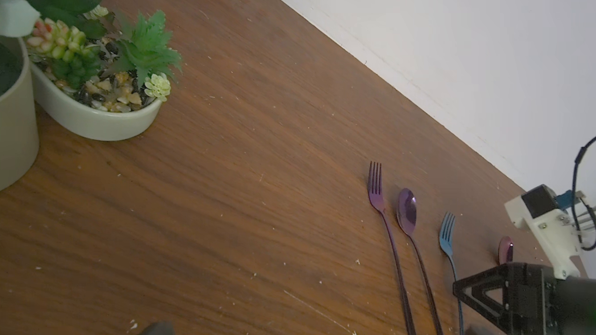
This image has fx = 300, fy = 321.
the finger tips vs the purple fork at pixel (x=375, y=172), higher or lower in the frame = lower
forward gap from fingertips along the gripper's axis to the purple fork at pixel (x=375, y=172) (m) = 0.326
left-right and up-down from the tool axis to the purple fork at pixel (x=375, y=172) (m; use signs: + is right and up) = (0.091, -0.134)
